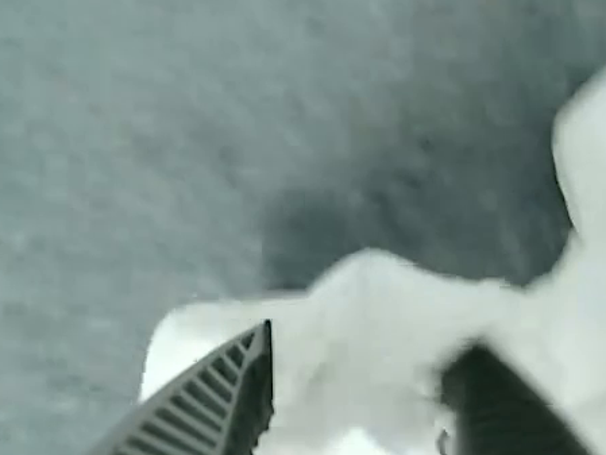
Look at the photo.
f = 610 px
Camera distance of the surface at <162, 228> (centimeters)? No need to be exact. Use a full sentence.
The z-distance from the camera to the surface at <162, 228> is 20 centimeters.
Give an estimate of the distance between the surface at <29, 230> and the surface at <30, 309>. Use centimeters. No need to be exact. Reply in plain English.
Straight-line distance, the surface at <29, 230> to the surface at <30, 309>: 3 centimeters.
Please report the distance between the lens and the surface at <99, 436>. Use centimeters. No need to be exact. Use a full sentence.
The surface at <99, 436> sits 20 centimeters from the camera.
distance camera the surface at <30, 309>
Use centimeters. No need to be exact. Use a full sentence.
In this image, the depth of the surface at <30, 309> is roughly 20 centimeters.
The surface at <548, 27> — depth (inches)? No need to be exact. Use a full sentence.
The depth of the surface at <548, 27> is 7 inches.
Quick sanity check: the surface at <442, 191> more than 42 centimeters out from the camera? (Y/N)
N.
